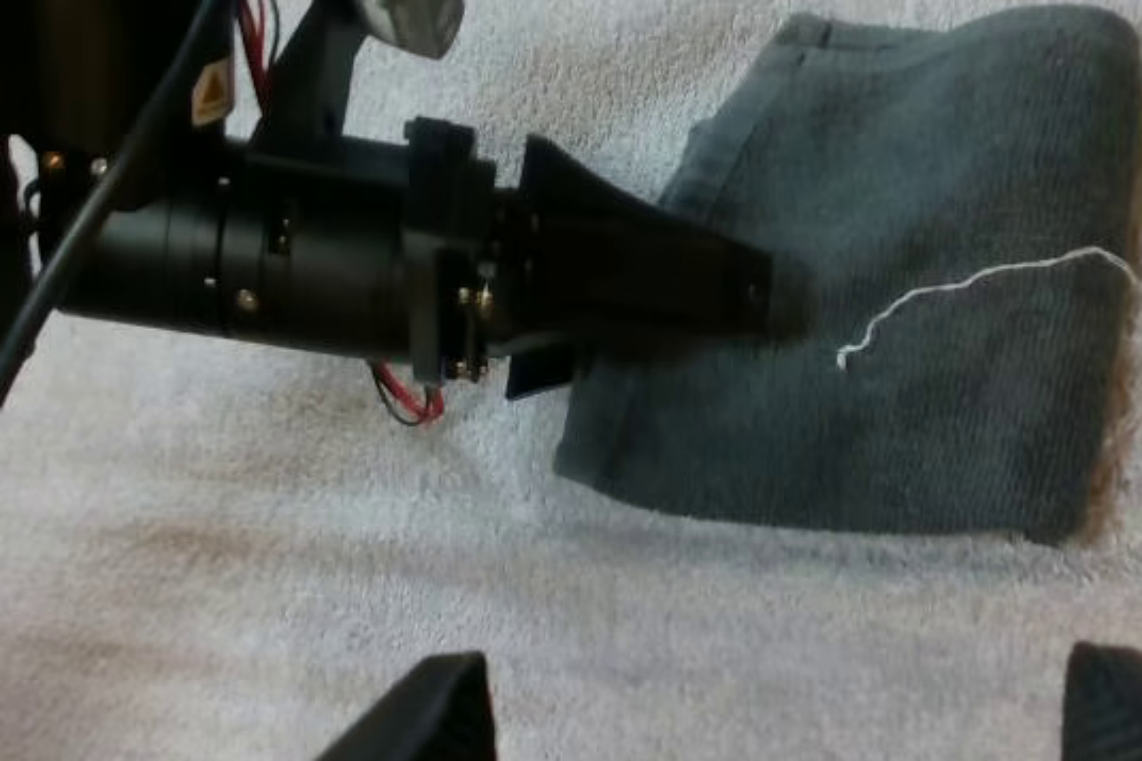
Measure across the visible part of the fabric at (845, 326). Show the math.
Real size ≈ 15.4 cm
Edges: (831, 529), (867, 28)
Apparent size = sqrt((867 - 831)^2 + (529 - 28)^2) = 502 px
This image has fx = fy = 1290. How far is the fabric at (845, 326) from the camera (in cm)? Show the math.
Distance from the camera = focal length * real size / apparent size = 1290 * 15.4 / 502 = 39.6 cm
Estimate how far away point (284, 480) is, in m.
0.52
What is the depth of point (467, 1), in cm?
51.3
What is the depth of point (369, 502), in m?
0.48
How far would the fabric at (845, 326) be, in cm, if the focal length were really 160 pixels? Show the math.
Distance from the camera = focal length * real size / apparent size = 160 * 15.4 / 502 = 4.9 cm
